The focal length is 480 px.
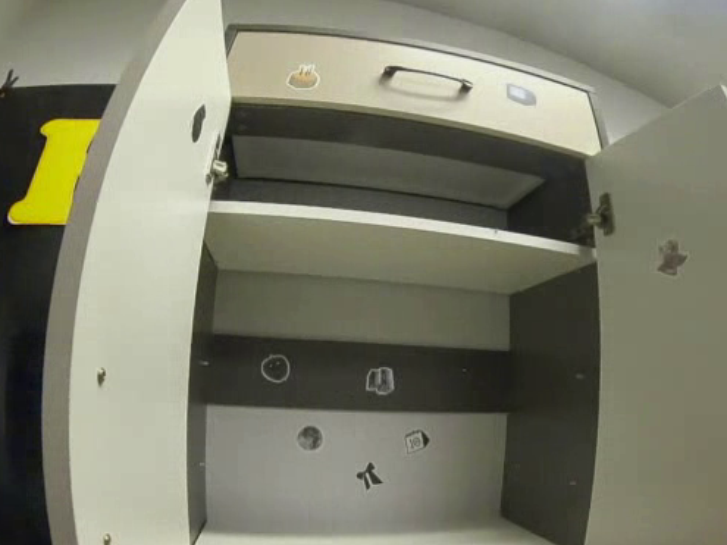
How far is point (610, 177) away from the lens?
0.57m

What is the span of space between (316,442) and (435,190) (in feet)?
1.77

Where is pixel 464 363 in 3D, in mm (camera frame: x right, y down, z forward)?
(179, 178, 794)

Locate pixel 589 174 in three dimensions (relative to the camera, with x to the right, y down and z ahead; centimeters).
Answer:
(32.4, -17.8, 62.2)

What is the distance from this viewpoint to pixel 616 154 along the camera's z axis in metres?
0.56

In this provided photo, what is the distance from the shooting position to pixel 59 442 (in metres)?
0.17

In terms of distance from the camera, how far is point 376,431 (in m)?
0.73

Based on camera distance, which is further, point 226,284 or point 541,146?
point 226,284

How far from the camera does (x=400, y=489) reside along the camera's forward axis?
70.7 centimetres

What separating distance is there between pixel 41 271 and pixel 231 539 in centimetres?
76.0

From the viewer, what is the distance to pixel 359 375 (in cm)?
75.7

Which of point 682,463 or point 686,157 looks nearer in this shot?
point 682,463

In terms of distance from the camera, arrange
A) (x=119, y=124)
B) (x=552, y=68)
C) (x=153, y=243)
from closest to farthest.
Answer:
(x=119, y=124), (x=153, y=243), (x=552, y=68)

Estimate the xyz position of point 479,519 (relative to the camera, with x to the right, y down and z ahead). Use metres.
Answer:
(0.205, 0.481, 0.694)

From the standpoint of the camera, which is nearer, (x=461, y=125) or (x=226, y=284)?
(x=461, y=125)

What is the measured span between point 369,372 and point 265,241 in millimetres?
307

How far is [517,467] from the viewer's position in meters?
0.69

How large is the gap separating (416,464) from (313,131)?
24.66 inches

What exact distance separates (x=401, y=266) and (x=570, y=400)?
1.113 ft

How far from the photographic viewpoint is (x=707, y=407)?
0.35 metres

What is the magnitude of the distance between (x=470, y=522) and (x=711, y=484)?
49.0cm

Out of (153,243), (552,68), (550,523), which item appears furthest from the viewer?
(552,68)

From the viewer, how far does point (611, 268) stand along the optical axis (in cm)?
54.7
